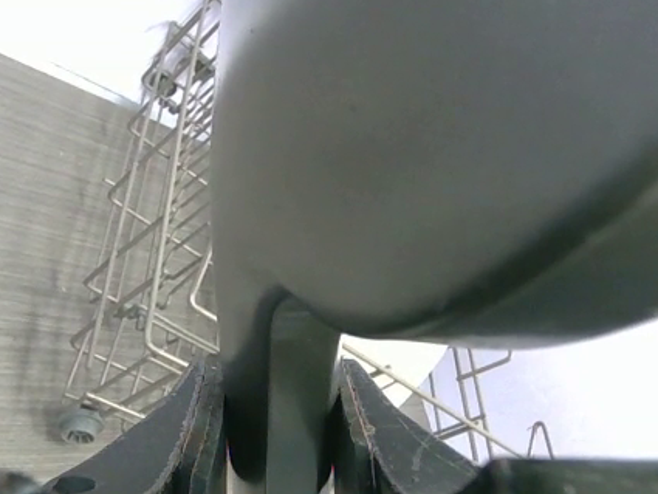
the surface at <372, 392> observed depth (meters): 0.117
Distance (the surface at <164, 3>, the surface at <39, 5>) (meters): 0.130
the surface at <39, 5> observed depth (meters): 0.640
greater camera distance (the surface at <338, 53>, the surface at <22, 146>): surface at <22, 146>
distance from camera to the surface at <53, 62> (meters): 0.666
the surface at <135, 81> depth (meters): 0.741
